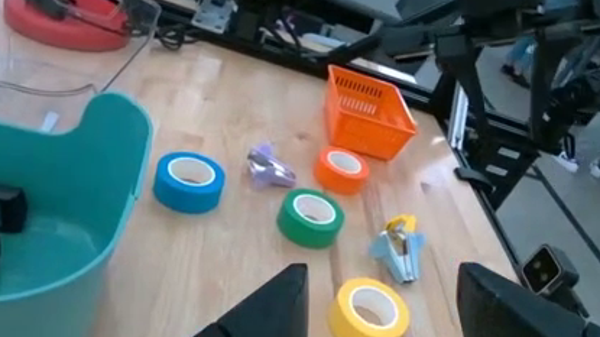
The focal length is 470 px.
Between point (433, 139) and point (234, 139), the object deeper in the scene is point (433, 139).
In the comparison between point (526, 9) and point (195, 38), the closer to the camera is point (526, 9).
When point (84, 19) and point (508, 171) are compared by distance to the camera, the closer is point (84, 19).
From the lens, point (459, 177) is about 26.3 inches away.
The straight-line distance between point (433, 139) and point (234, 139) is 13.8 inches.
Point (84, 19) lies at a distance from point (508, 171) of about 29.8 inches.
